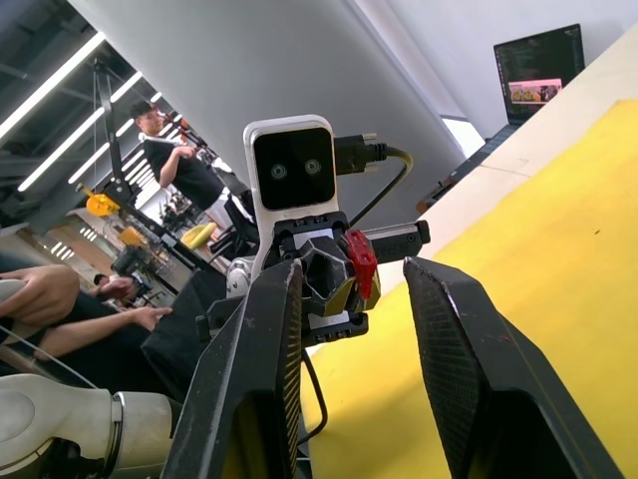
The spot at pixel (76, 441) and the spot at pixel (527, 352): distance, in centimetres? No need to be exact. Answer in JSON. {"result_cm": 34}
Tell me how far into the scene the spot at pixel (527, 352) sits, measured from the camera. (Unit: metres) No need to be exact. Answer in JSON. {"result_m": 0.06}
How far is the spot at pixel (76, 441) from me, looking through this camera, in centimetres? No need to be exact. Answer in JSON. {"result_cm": 28}
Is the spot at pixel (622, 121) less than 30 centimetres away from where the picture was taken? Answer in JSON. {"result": false}
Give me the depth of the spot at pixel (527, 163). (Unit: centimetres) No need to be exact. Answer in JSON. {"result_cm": 55}
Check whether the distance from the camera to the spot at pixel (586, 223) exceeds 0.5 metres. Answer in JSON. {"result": false}
